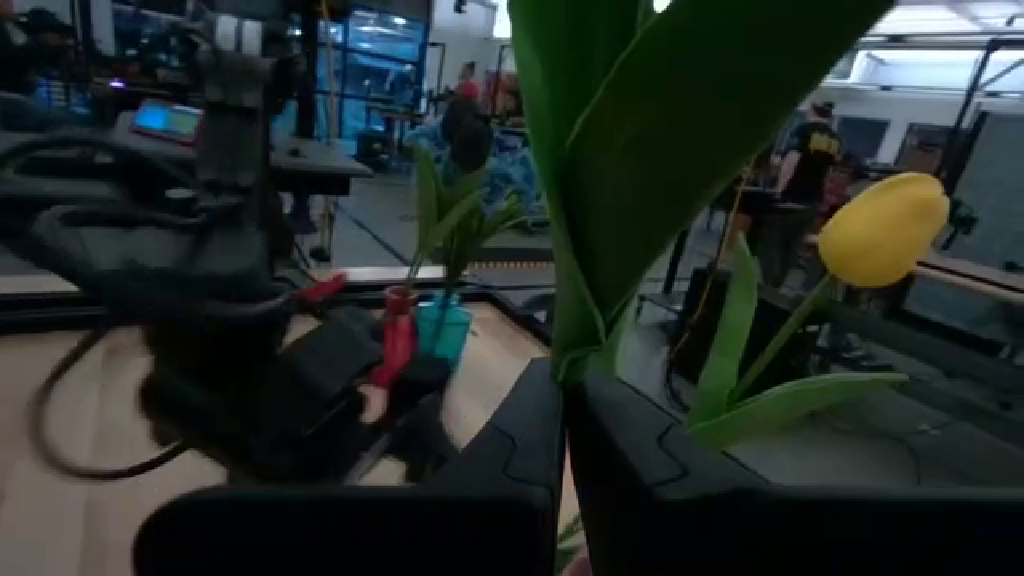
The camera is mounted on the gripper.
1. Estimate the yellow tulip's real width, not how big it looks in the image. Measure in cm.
3 centimetres.
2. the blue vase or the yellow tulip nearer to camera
The yellow tulip.
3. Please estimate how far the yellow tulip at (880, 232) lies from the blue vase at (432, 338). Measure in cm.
49 centimetres.
